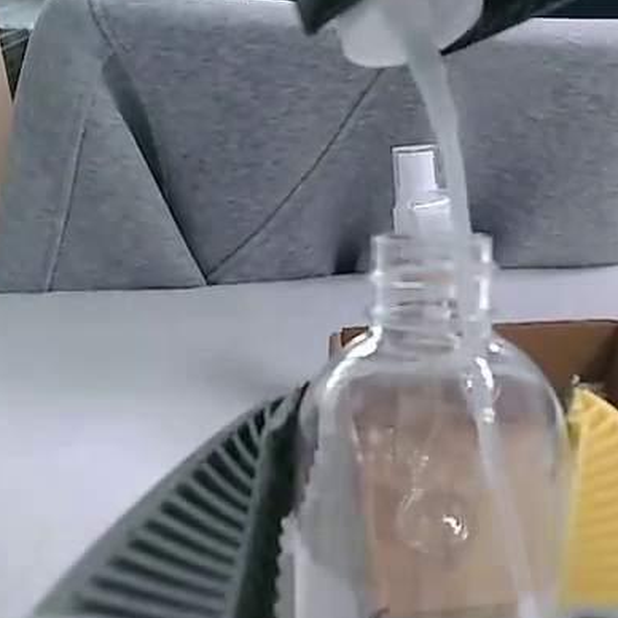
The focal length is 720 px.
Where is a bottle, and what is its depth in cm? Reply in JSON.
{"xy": [406, 534], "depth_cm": 10.0}
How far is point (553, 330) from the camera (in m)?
0.374
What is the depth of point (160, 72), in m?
0.440
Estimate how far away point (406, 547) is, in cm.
10.0
